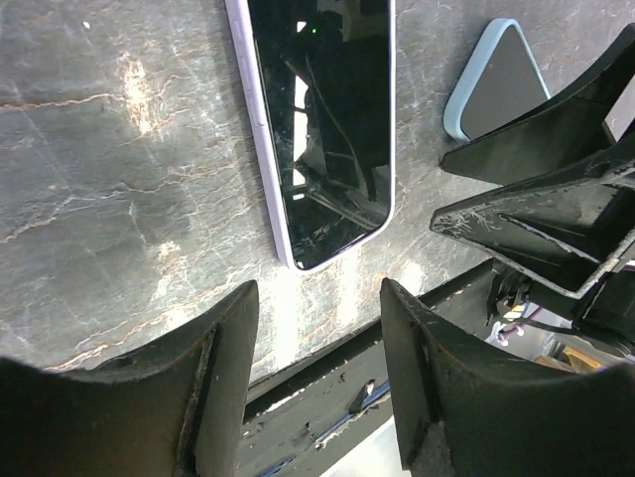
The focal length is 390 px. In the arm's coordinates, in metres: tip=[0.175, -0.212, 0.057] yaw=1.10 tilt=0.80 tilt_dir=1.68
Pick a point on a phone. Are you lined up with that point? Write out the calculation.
Phone: at (316, 59)
Where the gripper would land if it went straight down: (249, 242)
Gap right in the picture ≈ 0.029 m
Gap up in the picture ≈ 0.078 m
Picture right, in the arm's axes = (cos(yaw), sin(yaw)) = (cos(1.10), sin(1.10)) = (0.454, 0.891)
Picture up, in the arm's axes = (-sin(yaw), cos(yaw)) = (-0.891, 0.454)
Move = gap right × picture right + gap up × picture up = 0.029 × (0.454, 0.891) + 0.078 × (-0.891, 0.454) = (-0.056, 0.061) m
New position = tip + move = (0.175, -0.212) + (-0.056, 0.061) = (0.119, -0.151) m
Distance to move = √((-0.056)² + 0.061²) = 0.083 m
Lined up (within 0.02 m)? 0.083 ≥ 0.02, so no
